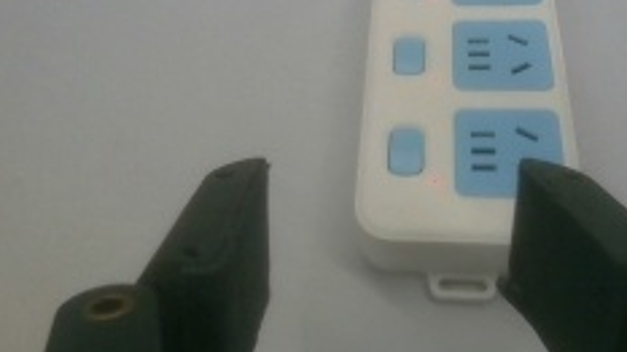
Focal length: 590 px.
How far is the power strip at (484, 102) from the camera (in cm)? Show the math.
Real size ≈ 7.0 cm
Edges: (364, 102), (569, 102)
Size in pixels = 569 − 364 = 205 px
Distance = focal length × real size / size in pixels = 590 × 7.0 / 205 = 20.1 cm
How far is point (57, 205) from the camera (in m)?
0.233
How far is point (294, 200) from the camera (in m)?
0.224
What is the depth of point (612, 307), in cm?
7.1
